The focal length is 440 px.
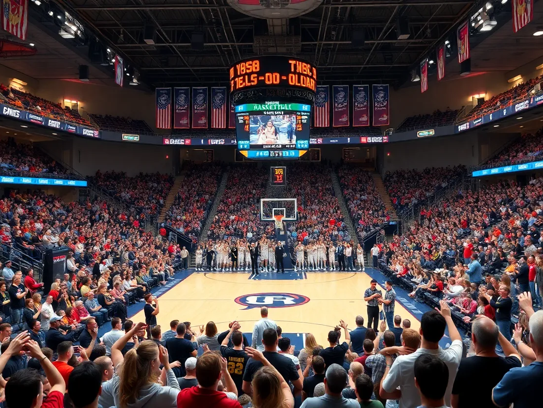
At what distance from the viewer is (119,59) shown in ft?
85.2

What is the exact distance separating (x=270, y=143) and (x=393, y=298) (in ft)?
41.9

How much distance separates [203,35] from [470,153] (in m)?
22.1

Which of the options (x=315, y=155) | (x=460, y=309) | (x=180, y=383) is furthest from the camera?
(x=315, y=155)

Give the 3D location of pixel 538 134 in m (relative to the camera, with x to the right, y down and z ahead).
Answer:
(15.96, -4.14, 26.13)

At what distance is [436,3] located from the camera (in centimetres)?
2030

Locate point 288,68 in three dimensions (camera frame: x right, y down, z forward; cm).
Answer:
(76, -593, 1932)

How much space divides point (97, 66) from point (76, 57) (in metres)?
1.68

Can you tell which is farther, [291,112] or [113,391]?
[291,112]

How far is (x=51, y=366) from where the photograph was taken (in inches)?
124

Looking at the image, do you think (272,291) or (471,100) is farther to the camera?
(471,100)

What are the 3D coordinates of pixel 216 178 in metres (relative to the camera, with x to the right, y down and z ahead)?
(-4.69, -2.18, 37.30)

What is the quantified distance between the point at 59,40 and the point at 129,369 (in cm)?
2386

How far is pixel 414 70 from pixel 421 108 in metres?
7.50

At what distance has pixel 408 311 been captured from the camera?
15.3 m

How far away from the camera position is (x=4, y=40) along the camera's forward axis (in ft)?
78.0

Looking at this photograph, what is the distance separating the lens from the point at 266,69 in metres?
19.1

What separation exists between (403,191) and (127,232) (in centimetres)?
2024

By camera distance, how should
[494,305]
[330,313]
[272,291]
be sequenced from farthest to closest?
[272,291], [330,313], [494,305]

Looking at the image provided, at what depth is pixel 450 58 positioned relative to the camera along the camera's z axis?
978 inches

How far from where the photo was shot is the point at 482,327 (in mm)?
3307

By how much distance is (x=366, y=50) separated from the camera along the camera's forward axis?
1139 inches

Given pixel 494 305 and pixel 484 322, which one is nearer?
pixel 484 322
